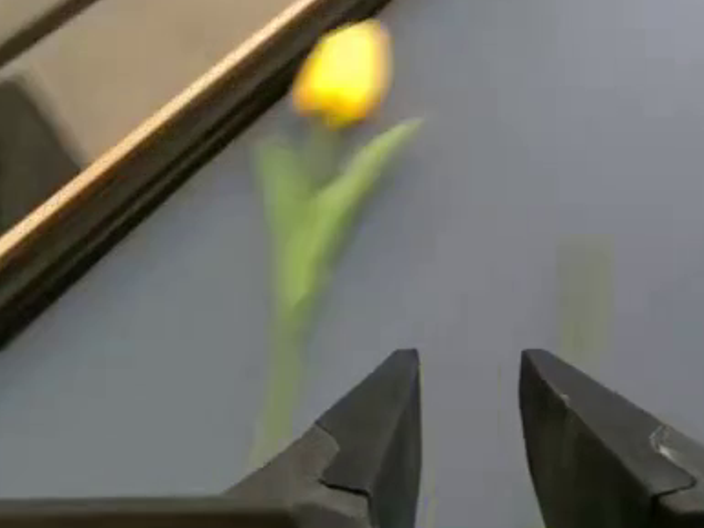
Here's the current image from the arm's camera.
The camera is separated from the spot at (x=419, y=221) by 27cm.
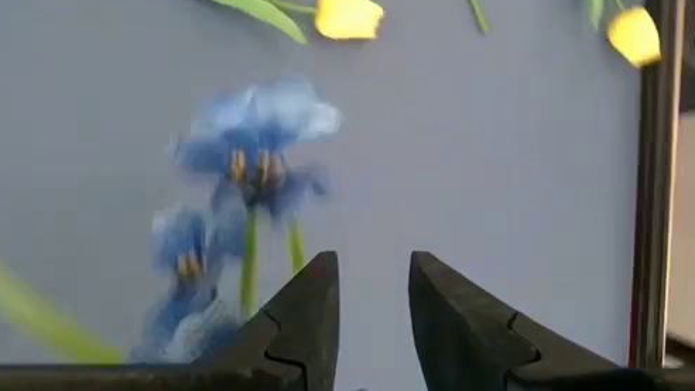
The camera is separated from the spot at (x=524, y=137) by 42cm.
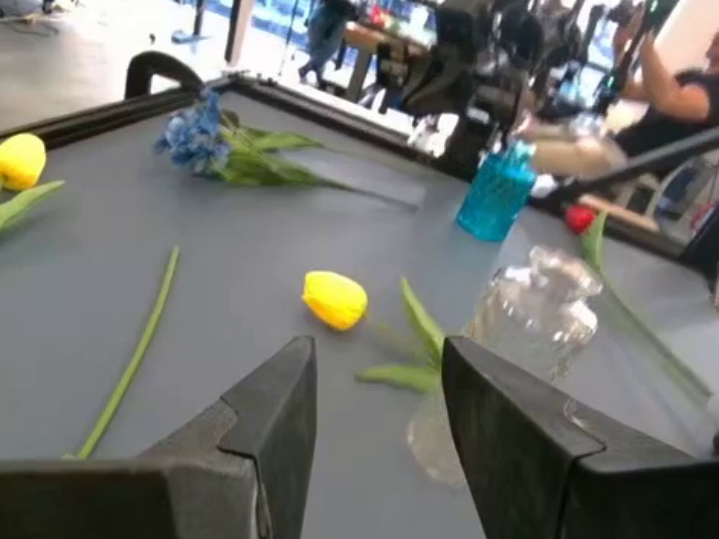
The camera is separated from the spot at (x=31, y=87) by 240cm.
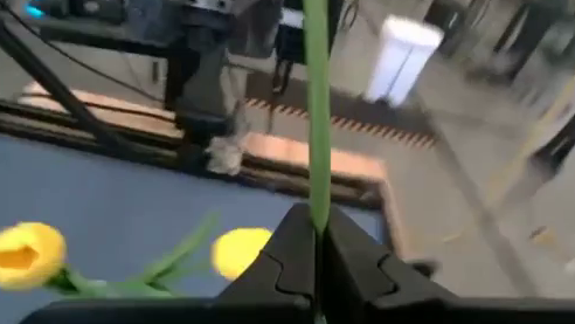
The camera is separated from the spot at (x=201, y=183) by 70cm.
